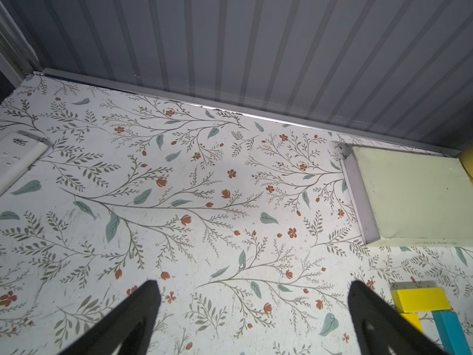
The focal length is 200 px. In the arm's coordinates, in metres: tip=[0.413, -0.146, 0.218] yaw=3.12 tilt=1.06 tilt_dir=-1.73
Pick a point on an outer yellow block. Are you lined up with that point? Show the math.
Outer yellow block: at (417, 300)
Where the gripper would land if it went straight down: (217, 306)
Offset right in the picture ≈ 0.303 m
Offset up in the picture ≈ 0.007 m
Picture right, in the arm's axes = (cos(yaw), sin(yaw)) = (cos(3.12), sin(3.12)) = (-1.000, 0.022)
Picture up, in the arm's axes = (-sin(yaw), cos(yaw)) = (-0.022, -1.000)
Move = offset right × picture right + offset up × picture up = 0.303 × (-1.000, 0.022) + 0.007 × (-0.022, -1.000) = (-0.303, 0.000) m
Target = tip + move = (0.413, -0.146) + (-0.303, 0.000) = (0.110, -0.146) m
Length of the move = √((-0.303)² + 0.000²) = 0.303 m
Lined up (within 0.02 m)? 0.303 ≥ 0.02, so no
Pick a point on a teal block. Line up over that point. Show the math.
Teal block: at (453, 338)
Where the gripper would land if it went straight down: (217, 306)
Offset right in the picture ≈ 0.342 m
Offset up in the picture ≈ -0.038 m
Picture right, in the arm's axes = (cos(yaw), sin(yaw)) = (cos(3.12), sin(3.12)) = (-1.000, 0.022)
Picture up, in the arm's axes = (-sin(yaw), cos(yaw)) = (-0.022, -1.000)
Move = offset right × picture right + offset up × picture up = 0.342 × (-1.000, 0.022) + (-0.038) × (-0.022, -1.000) = (-0.341, 0.046) m
Target = tip + move = (0.413, -0.146) + (-0.341, 0.046) = (0.072, -0.100) m
Length of the move = √((-0.341)² + 0.046²) = 0.344 m
Lined up already (within 0.02 m)? 0.344 ≥ 0.02, so no
